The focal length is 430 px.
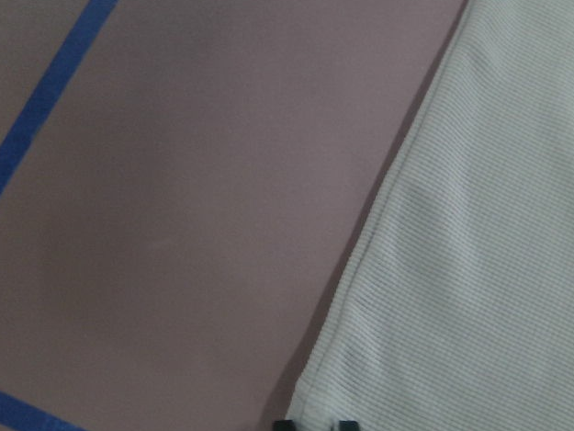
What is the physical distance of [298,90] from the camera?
0.179 metres

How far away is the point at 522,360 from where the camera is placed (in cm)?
17.8

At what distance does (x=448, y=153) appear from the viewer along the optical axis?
182 mm

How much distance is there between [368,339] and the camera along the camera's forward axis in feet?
0.562

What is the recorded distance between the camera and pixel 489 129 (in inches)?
7.30

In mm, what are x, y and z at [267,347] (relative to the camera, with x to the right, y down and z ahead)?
(-7, 51, 166)

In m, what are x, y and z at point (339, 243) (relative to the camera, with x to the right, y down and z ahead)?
(0.021, 0.011, 0.174)

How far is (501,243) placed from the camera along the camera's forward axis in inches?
7.15

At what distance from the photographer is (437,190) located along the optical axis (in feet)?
0.588

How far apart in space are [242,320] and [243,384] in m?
0.024

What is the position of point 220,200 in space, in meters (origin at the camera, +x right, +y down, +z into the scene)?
(-0.026, -0.006, 0.171)

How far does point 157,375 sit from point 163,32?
137mm

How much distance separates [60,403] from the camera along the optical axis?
15.6cm

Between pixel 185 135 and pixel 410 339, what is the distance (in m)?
0.124

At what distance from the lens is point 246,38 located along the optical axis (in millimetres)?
180

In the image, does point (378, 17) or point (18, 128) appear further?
point (378, 17)

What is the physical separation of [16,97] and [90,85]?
0.094 ft

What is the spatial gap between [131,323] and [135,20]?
122mm

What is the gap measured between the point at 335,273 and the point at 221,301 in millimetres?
47

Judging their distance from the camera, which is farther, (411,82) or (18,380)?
(411,82)
